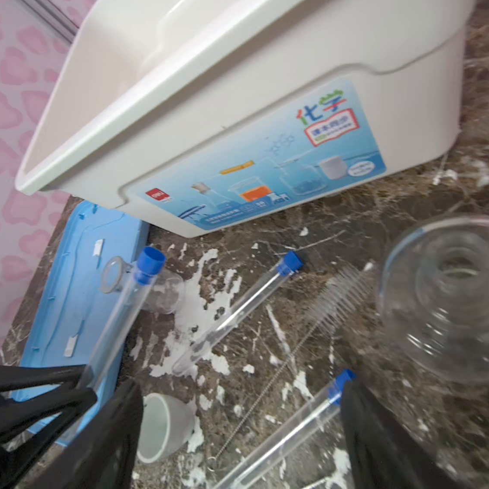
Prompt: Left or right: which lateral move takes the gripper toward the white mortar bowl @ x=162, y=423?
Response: Left.

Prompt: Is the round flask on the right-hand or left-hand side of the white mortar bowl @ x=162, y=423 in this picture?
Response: Right.

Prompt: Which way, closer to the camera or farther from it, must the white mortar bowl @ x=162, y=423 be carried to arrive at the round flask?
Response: Closer.

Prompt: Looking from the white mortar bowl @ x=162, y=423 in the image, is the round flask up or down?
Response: Up.

